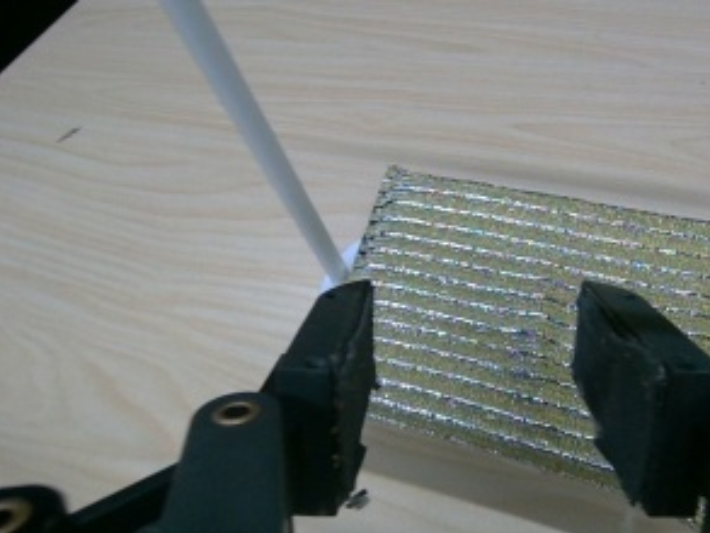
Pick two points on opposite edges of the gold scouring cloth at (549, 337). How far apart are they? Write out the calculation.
Real size ≈ 8.2 cm
Endpoints: (532, 460), (569, 199)
Apparent size = √((569 − 532)² + (460 − 199)²) = 264 px
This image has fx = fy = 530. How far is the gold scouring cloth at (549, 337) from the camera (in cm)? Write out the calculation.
Distance from the camera = focal length × real size ÷ apparent size = 530 × 8.2 ÷ 264 = 16.5 cm
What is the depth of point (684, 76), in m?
0.258
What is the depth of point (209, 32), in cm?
11.5
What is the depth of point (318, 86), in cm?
30.6
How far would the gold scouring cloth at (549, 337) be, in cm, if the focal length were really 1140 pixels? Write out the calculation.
Distance from the camera = focal length × real size ÷ apparent size = 1140 × 8.2 ÷ 264 = 35.4 cm
